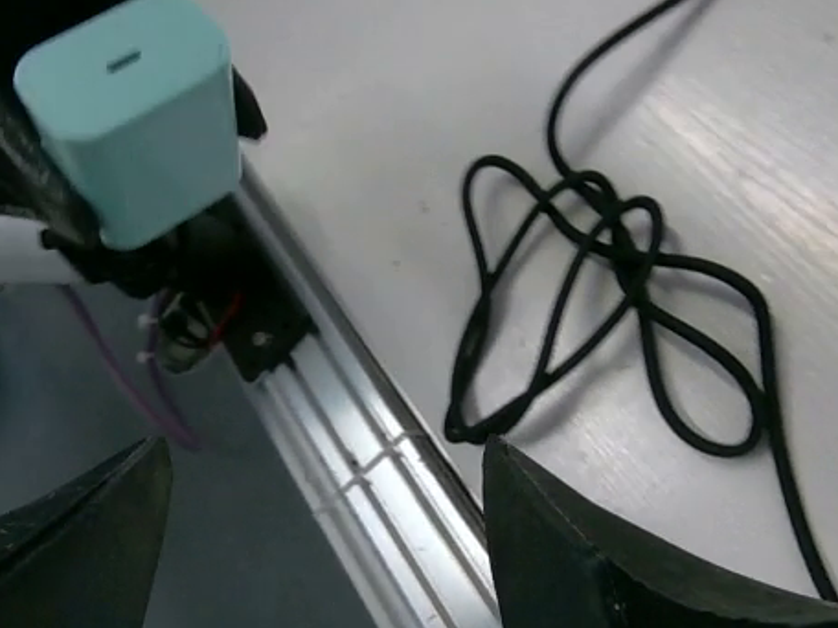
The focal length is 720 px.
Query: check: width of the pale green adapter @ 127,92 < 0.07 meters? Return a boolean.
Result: True
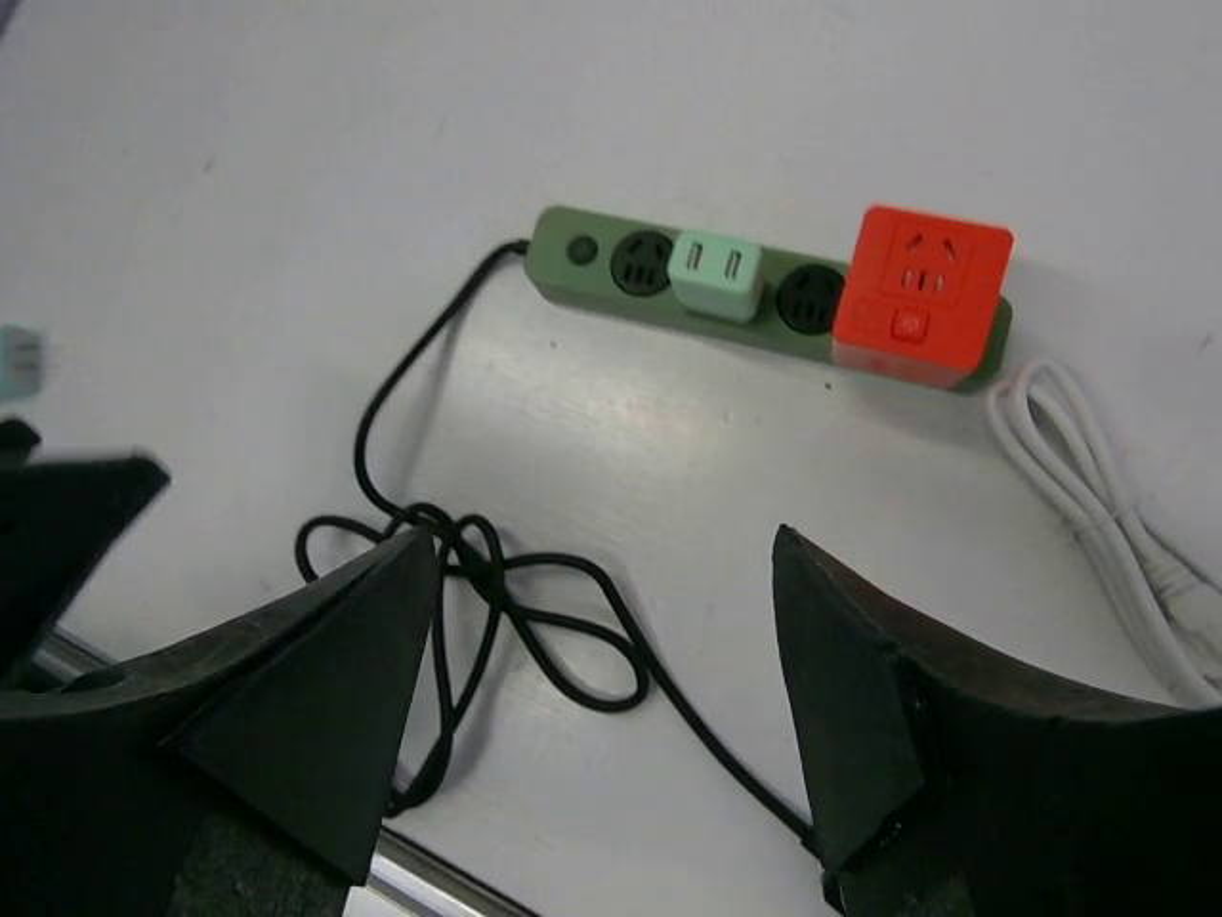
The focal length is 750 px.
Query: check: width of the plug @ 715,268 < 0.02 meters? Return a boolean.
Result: False
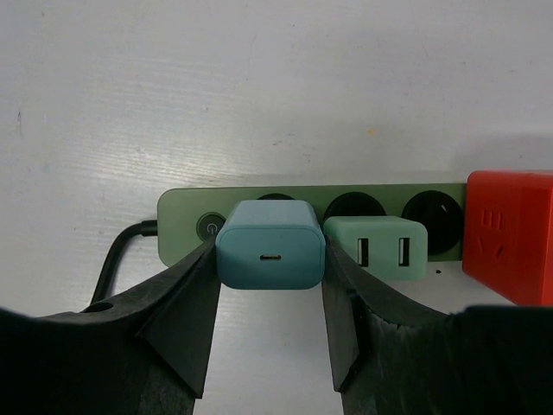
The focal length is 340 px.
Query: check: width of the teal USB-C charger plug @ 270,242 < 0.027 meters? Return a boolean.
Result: False
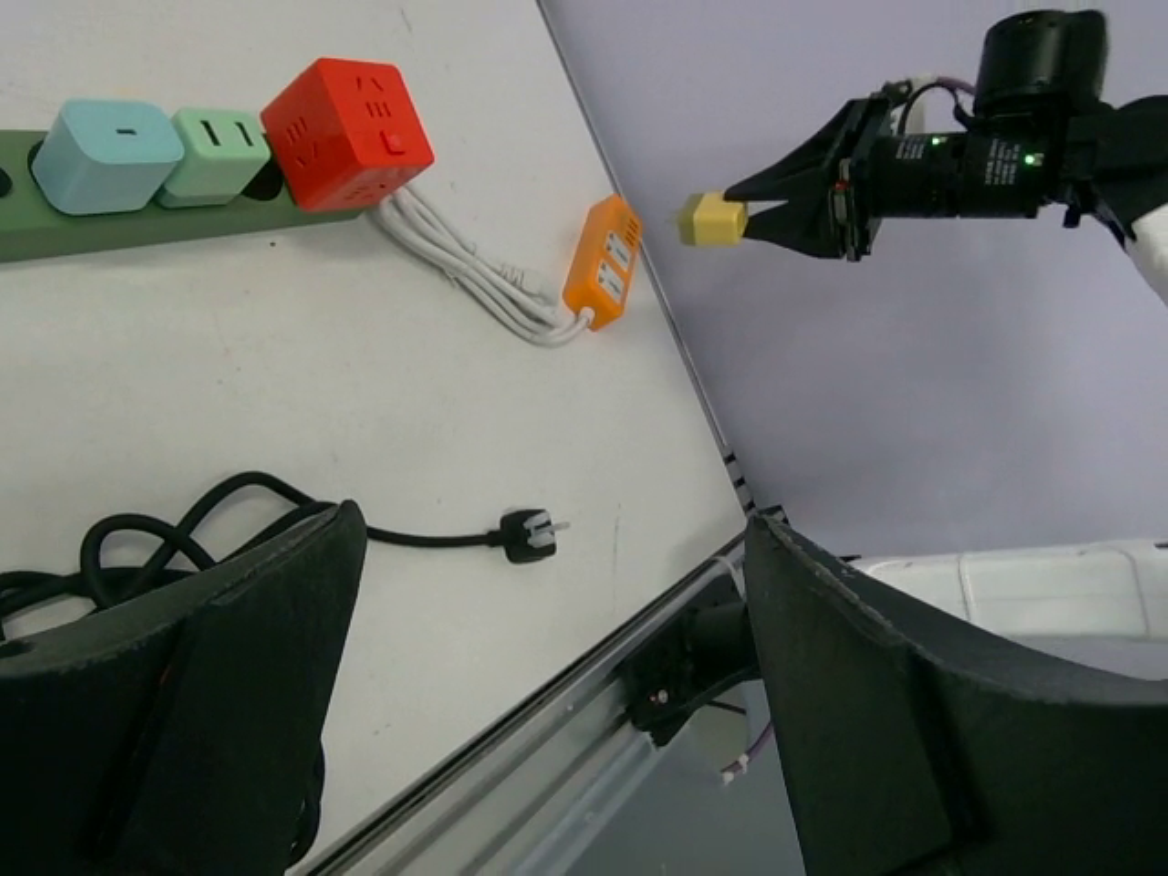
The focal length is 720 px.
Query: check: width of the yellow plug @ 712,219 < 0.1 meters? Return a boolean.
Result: True
